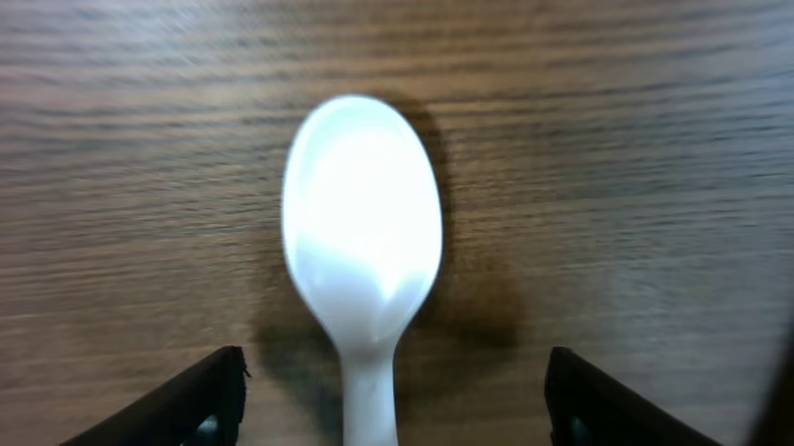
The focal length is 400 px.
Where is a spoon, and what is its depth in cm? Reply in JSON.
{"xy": [361, 223], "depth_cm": 8.2}
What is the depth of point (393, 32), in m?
0.08
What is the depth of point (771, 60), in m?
0.08
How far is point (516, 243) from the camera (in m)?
0.09
